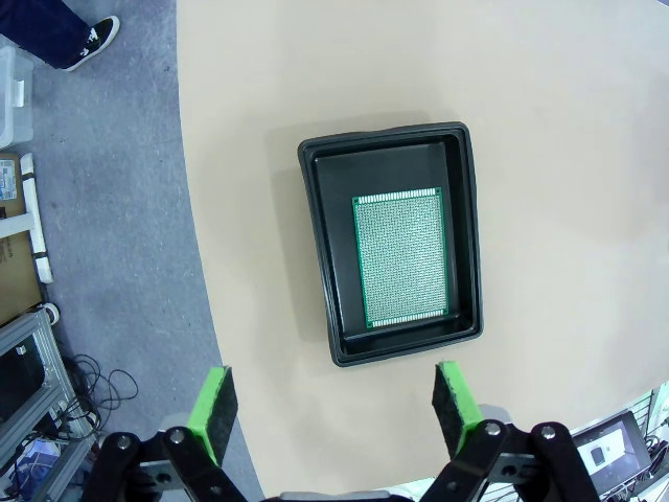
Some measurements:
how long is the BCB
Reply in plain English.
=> Lengthwise, the BCB comes in at around 117mm.
